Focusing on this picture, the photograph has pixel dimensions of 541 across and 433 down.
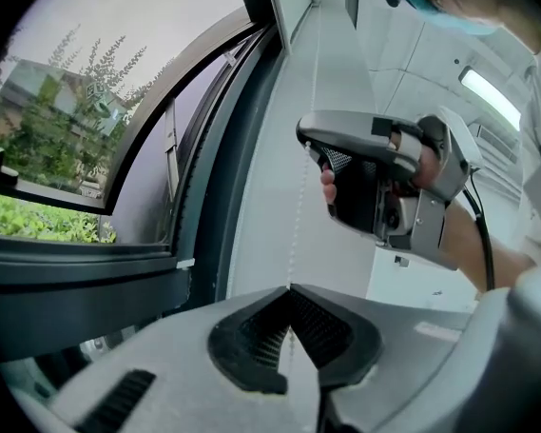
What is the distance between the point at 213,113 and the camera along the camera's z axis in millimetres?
198

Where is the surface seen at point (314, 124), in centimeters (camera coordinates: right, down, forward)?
(3.5, -7.7, 10.4)

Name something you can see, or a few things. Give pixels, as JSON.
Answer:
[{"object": "chain", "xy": [299, 214]}]

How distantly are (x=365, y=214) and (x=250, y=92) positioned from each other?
0.311 m

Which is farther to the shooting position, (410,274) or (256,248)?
(410,274)

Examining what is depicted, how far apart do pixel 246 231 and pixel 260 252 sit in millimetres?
44

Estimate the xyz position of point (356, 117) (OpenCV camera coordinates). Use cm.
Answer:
(6.5, -7.8, 8.7)

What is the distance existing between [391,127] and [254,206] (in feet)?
0.701

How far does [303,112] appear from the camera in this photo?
24.6 cm

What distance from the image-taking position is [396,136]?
3.05 inches

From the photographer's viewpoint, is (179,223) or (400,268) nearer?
(179,223)

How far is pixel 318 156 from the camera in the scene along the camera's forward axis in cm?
13.4

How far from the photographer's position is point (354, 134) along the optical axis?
8.8 cm

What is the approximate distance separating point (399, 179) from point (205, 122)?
0.869ft

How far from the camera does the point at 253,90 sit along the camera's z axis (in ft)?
0.793

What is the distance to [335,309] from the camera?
0.065 m

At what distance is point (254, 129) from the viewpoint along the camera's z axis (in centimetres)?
23.8
